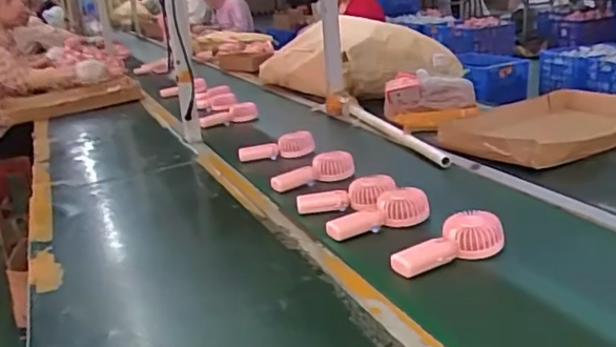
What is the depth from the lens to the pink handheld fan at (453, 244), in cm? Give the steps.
Edge pixels: (389, 258), (503, 228)
True size across the view ≈ 17.7 cm
Size in pixels = √((503 - 389)² + (258 - 228)²) = 118 px
Focal length ≈ 600 px
Distance = focal length × true size / size in pixels = 600 × 17.7 / 118 = 90.0 cm
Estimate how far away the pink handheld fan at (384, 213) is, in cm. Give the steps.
Edge pixels: (325, 225), (429, 203)
True size across the view ≈ 18.1 cm
Size in pixels = √((429 - 325)² + (225 - 203)²) = 106 px
Distance = focal length × true size / size in pixels = 600 × 18.1 / 106 = 102.5 cm
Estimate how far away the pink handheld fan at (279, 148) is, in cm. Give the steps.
Edge pixels: (238, 157), (314, 140)
True size across the view ≈ 18.7 cm
Size in pixels = √((314 - 238)² + (157 - 140)²) = 78 px
Distance = focal length × true size / size in pixels = 600 × 18.7 / 78 = 143.8 cm
